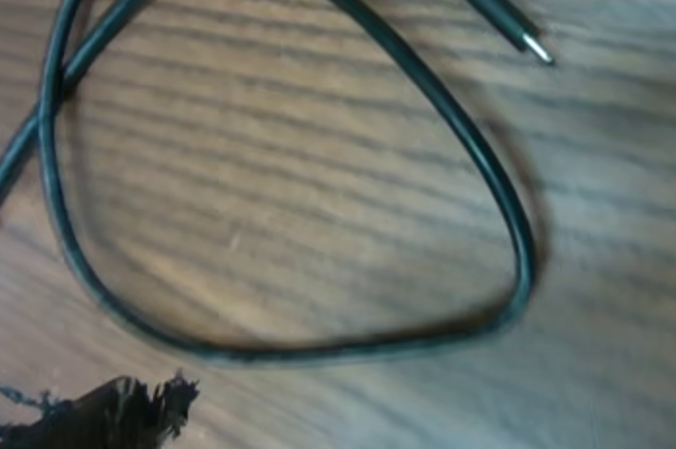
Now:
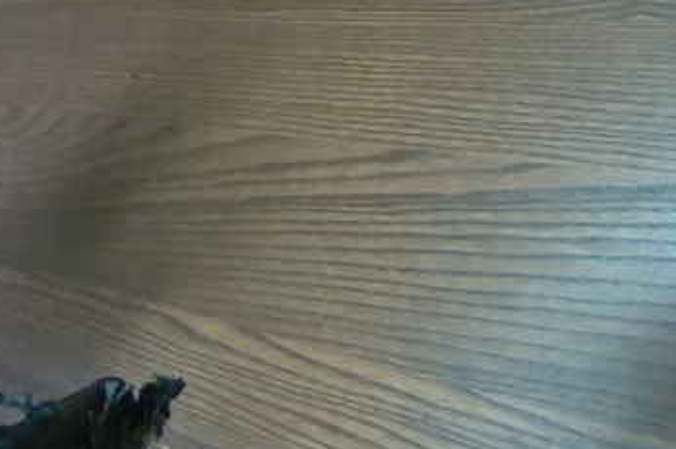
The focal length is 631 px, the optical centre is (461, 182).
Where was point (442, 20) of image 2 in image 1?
out of view
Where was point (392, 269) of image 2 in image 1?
[390, 151]
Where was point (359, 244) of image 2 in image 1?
[320, 82]
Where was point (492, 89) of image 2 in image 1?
out of view
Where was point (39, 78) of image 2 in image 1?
out of view
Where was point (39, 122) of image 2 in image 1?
out of view
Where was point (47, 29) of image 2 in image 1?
out of view
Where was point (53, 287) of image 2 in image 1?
out of view
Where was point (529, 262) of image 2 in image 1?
out of view
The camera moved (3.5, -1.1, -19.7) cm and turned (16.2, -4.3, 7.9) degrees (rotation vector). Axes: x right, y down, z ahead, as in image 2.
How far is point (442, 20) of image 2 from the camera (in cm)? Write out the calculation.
Same point in image 1: out of view, so can't triangulate
Depth by eye ≈ 36.3 cm
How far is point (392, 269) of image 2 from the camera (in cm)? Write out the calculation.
Same point in image 1: (390, 151)
Lens distortion: small
Corrected for the turn = (390, 151) rotated by (-16.2, 4.3, -7.9) degrees = (445, 338)
Shift in y = 338 - 269 = 69 px
Pixels from centre = 338 - 182 = 156 px
Depth = (focal length * move down - pixels from centre * move ahead) / shift = (631 * (-1.1) - 156 * (-19.7)) / 69 = (-694.1 - (-3073.2)) / 69 = 2379.1 / 69 = 34.5 cm
